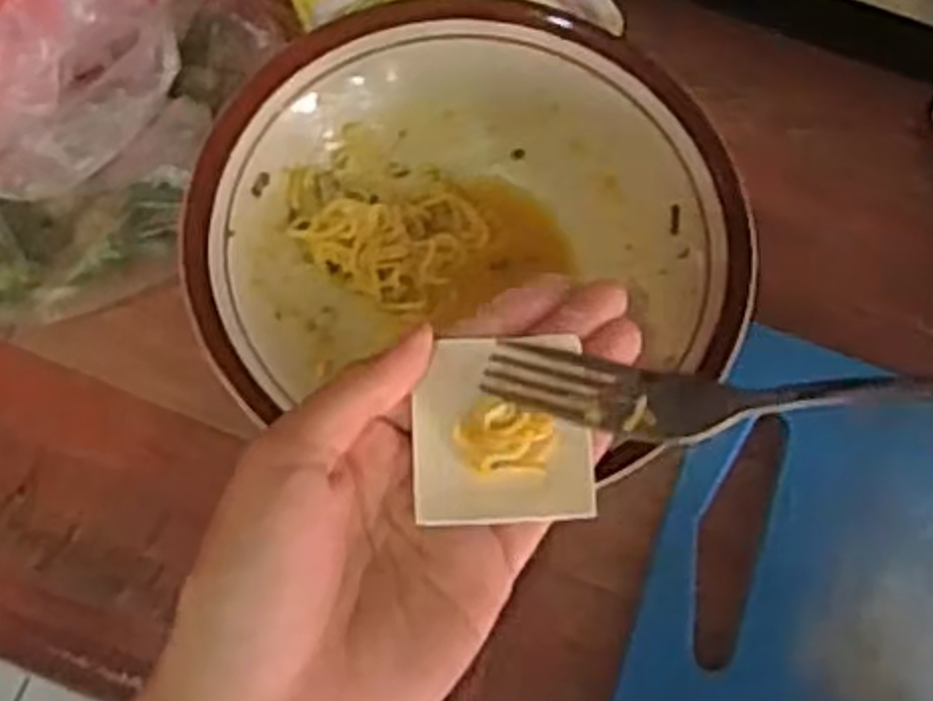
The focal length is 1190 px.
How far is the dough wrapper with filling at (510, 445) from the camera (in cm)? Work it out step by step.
Opposite edges: (481, 337), (481, 527)
Actual size ~ 4.9 cm
Size in the image = 527 - 337 = 190 px
Distance from the camera = focal length * actual size / size in the image = 1190 * 4.9 / 190 = 30.7 cm
